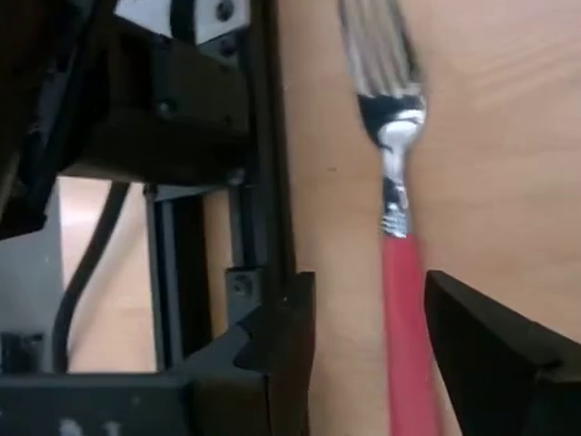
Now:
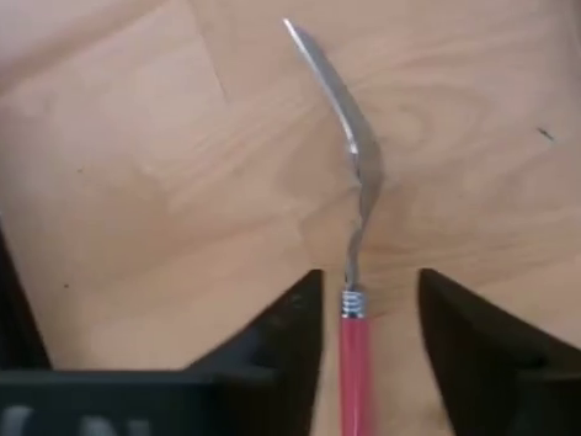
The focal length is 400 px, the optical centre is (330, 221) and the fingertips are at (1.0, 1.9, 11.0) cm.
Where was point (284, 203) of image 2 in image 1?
out of view
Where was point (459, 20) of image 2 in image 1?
out of view
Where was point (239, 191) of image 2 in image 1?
[569, 102]
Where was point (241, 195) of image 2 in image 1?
[571, 107]
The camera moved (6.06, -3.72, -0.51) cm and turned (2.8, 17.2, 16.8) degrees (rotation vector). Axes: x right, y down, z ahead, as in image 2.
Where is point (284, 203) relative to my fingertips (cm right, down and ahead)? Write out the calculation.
In image 1: out of view, so can't triangulate
Depth by eye ≈ 15.6 cm
Right of the camera = (x - centre x) × depth / focal length = (284 - 330) × 15.6 / 400 = -1.8 cm
Down from the camera = (y - centre y) × depth / focal length = (203 - 221) × 15.6 / 400 = -0.7 cm
Offset = (right, down, depth) - fingertips = (-1.8, -0.7, 15.6) - (1.0, 1.9, 11.0) = (-2.8, -2.6, 4.6) cm
Would the fingertips close on that exact spot? no
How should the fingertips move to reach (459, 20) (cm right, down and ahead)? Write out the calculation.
In image 1: out of view, so can't triangulate
Depth by eye ≈ 13.9 cm
Right of the camera = (x - centre x) × depth / focal length = (459 - 330) × 13.9 / 400 = 4.5 cm
Down from the camera = (y - centre y) × depth / focal length = (20 - 221) × 13.9 / 400 = -7.0 cm
Offset = (right, down, depth) - fingertips = (4.5, -7.0, 13.9) - (1.0, 1.9, 11.0) = (3.5, -8.9, 2.9) cm
Would the fingertips close on that exact spot? no
